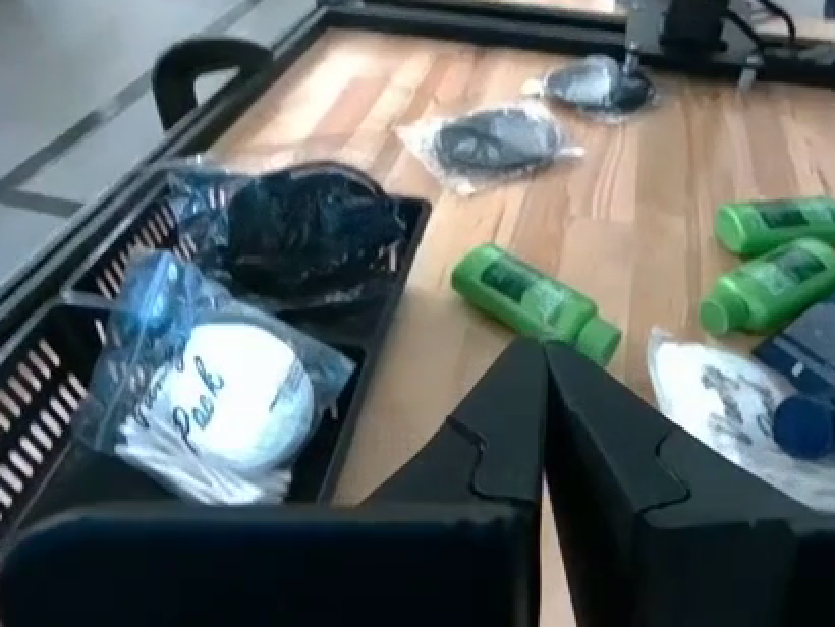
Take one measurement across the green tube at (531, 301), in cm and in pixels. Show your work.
Physical size ≈ 10.2 cm
Edge pixels: (460, 262), (616, 349)
Size in pixels = √((616 − 460)² + (349 − 262)²) = 179 px
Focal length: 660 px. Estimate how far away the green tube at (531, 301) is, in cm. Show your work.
Distance from the camera = focal length × physical size / size in pixels = 660 × 10.2 / 179 = 37.6 cm
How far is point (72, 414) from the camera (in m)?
0.313
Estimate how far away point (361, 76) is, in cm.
62.2
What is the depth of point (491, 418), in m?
0.076
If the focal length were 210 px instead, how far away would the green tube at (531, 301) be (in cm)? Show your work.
Distance from the camera = focal length × physical size / size in pixels = 210 × 10.2 / 179 = 12.0 cm
